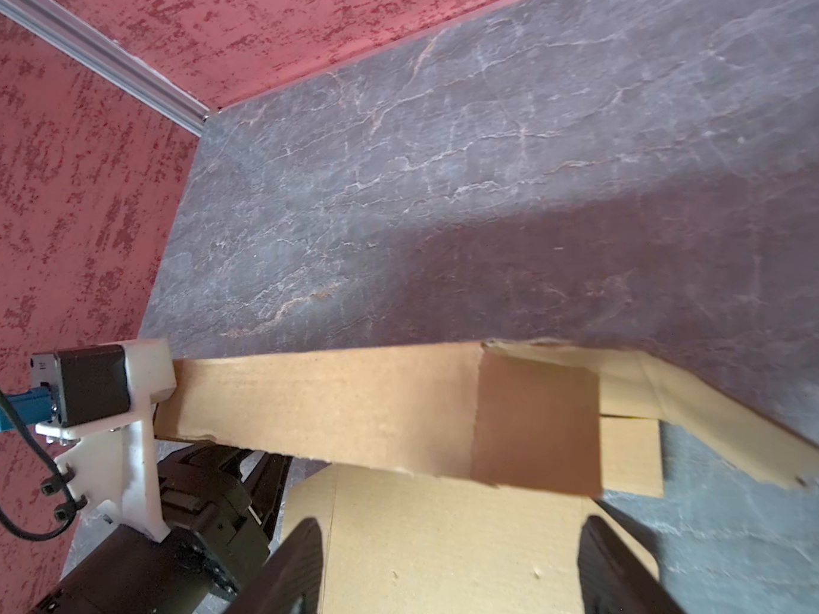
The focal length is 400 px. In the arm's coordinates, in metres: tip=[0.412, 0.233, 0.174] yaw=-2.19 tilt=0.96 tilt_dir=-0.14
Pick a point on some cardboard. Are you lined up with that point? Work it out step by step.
Cardboard: pixel (464, 411)
Going straight down, the gripper lands at: (597, 498)
Offset right in the image ≈ -0.003 m
Offset up in the image ≈ 0.031 m
Image right, in the arm's axes = (cos(yaw), sin(yaw)) = (cos(-2.19), sin(-2.19)) = (-0.580, -0.814)
Image up, in the arm's axes = (-sin(yaw), cos(yaw)) = (0.814, -0.580)
Move = offset right × image right + offset up × image up = -0.003 × (-0.580, -0.814) + 0.031 × (0.814, -0.580) = (0.027, -0.016) m
Goal = tip + move = (0.412, 0.233) + (0.027, -0.016) = (0.439, 0.217) m
Distance to move = √(0.027² + (-0.016)²) = 0.031 m
Lined up (within 0.02 m)? 0.031 ≥ 0.02, so no
